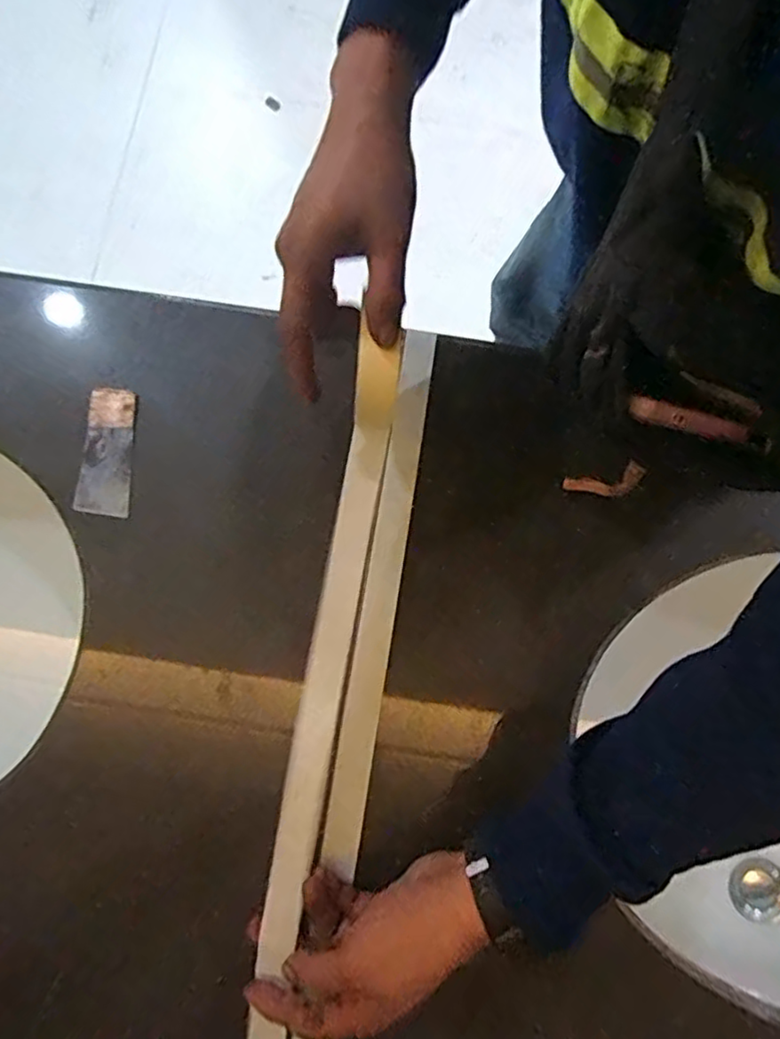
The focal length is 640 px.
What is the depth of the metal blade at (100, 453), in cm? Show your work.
Endpoints: (119, 389), (99, 516)
Actual span ≈ 9.9 cm
Span in the image = √((119 - 99)² + (516 - 389)²) = 129 px
Distance from the camera = focal length × actual span / span in the image = 640 × 9.9 / 129 = 49.1 cm
